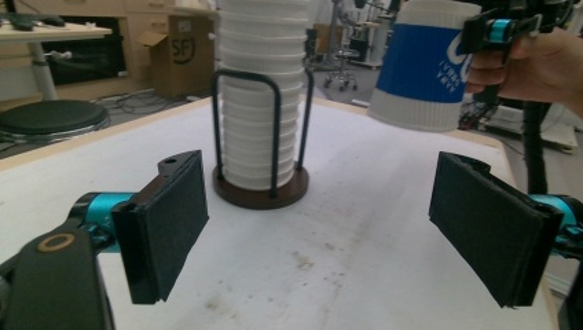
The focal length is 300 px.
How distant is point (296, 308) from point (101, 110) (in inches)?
45.15

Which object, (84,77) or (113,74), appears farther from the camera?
(113,74)

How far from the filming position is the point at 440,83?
221mm

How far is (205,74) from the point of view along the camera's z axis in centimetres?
261.9

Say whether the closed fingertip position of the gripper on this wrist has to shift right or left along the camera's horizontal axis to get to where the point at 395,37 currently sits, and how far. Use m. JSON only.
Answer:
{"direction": "right", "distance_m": 0.072}

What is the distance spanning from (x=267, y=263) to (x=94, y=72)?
2.711 m

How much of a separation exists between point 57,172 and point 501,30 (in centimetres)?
42.9

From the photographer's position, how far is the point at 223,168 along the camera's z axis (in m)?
0.314

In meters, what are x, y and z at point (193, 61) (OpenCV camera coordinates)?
(-0.824, -0.868, 2.488)

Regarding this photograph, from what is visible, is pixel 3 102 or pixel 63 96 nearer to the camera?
pixel 3 102

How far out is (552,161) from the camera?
2129 mm

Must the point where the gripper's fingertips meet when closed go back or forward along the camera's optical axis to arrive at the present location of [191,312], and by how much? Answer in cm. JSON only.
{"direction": "forward", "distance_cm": 8.0}

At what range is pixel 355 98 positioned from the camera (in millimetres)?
3096

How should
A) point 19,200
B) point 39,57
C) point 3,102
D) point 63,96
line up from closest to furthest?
point 19,200 < point 39,57 < point 3,102 < point 63,96

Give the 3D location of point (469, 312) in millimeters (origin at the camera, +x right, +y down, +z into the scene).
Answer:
(127, 106, 212)

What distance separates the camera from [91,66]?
2294mm

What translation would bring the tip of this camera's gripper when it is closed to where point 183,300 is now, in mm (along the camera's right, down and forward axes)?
(-83, 85, 88)

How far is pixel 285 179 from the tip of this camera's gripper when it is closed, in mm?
200

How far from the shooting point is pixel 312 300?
0.211m

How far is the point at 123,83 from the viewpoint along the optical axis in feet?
8.274

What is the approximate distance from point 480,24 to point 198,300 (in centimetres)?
27.0

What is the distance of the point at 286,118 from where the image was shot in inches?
11.04

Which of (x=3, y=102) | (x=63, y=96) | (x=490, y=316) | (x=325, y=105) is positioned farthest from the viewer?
(x=63, y=96)

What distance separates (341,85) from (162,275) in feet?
11.706

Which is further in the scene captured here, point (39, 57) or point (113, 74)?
point (113, 74)

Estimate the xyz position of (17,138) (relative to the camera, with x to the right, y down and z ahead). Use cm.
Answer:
(-83.0, -8.1, 89.6)

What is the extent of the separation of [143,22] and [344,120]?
2640 mm
